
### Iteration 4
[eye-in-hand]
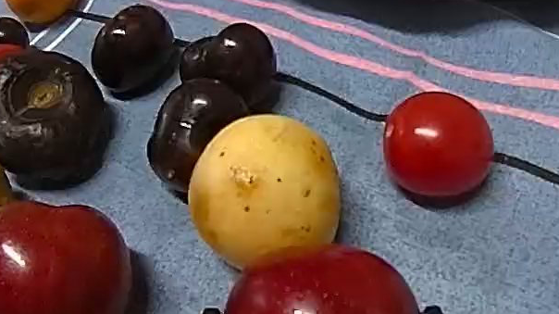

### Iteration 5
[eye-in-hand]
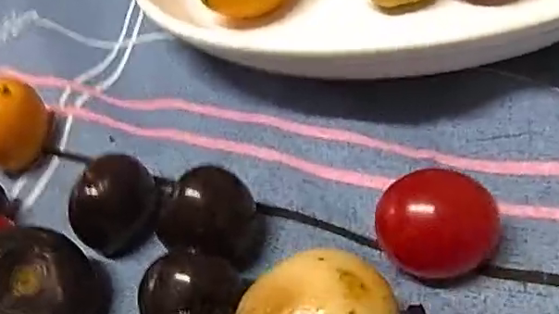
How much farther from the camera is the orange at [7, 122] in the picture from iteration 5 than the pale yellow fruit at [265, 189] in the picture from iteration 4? 0.084 meters
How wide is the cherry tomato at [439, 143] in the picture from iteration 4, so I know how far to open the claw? 0.029 meters
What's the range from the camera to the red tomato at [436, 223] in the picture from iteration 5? 0.130 meters
